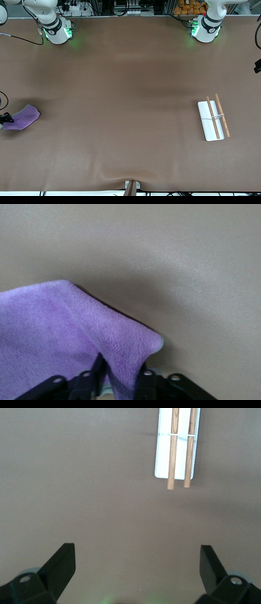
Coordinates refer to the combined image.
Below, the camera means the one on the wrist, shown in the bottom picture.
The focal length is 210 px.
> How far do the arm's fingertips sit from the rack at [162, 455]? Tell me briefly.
43.3 centimetres.
